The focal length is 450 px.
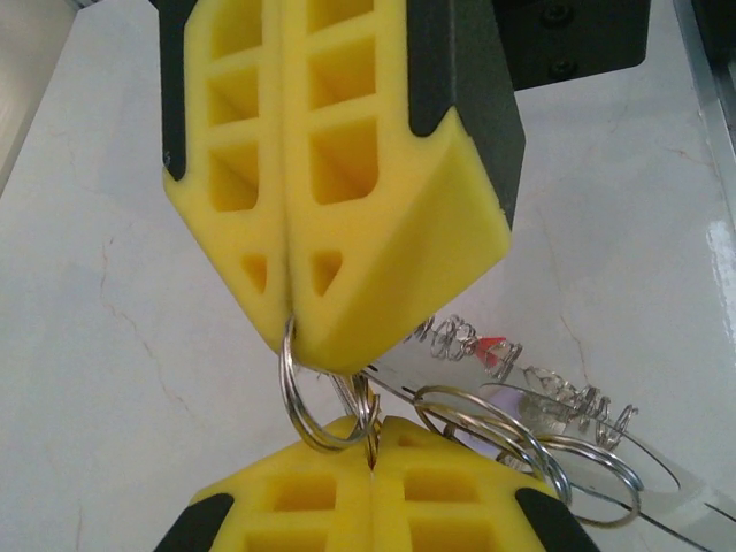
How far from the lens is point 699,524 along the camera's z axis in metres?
0.20

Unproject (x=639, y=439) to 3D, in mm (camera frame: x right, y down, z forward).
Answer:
(130, 79, 214)

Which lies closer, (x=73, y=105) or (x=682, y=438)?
(x=682, y=438)

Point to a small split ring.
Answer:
(293, 403)

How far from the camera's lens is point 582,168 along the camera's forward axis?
0.901 ft

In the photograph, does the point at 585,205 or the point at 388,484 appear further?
the point at 585,205

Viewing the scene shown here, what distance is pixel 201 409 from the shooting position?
31.8 cm

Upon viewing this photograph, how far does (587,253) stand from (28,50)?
760 mm

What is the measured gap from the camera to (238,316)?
33.4 cm

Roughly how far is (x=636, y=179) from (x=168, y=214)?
1.209ft

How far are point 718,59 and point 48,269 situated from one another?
574 millimetres

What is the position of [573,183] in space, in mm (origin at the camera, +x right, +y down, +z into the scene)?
(124, -56, 273)

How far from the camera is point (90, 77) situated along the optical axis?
0.57 meters

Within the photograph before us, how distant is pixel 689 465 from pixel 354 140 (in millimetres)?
231

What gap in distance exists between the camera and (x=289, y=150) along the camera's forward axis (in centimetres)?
6.3

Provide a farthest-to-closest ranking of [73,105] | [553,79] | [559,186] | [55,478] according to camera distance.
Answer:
[73,105], [55,478], [559,186], [553,79]

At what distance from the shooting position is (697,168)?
24.9 centimetres

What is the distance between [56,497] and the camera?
0.34m
